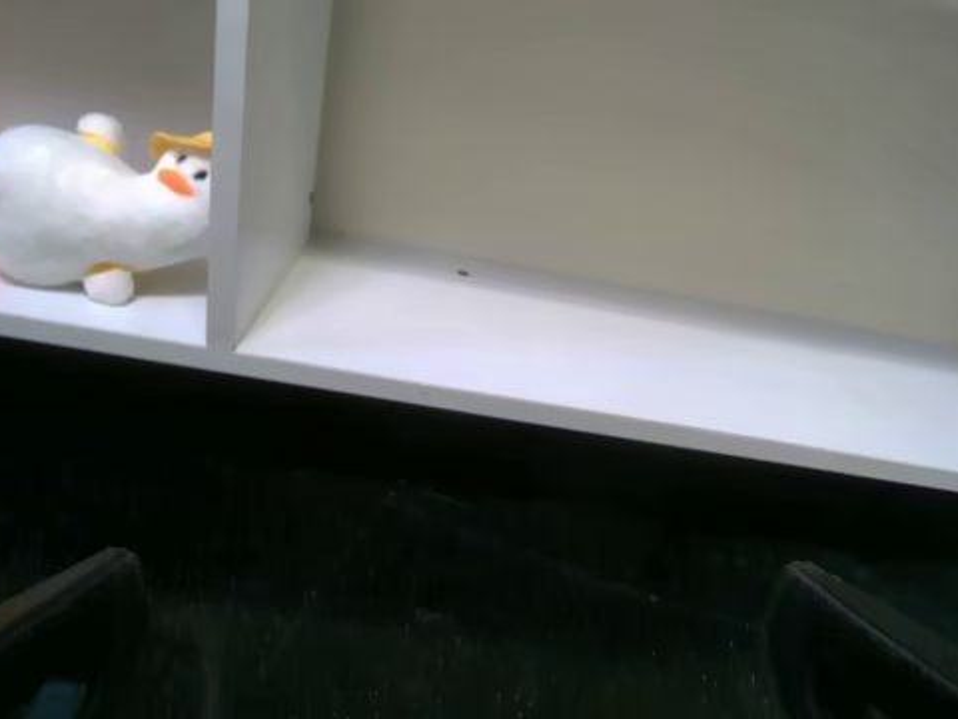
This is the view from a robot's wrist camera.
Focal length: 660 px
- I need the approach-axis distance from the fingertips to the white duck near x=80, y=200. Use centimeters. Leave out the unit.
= 22.0
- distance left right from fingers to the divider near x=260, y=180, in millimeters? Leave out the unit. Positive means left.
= +97
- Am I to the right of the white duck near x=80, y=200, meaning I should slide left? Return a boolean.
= True
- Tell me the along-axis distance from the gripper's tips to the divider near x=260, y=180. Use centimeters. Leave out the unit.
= 23.4
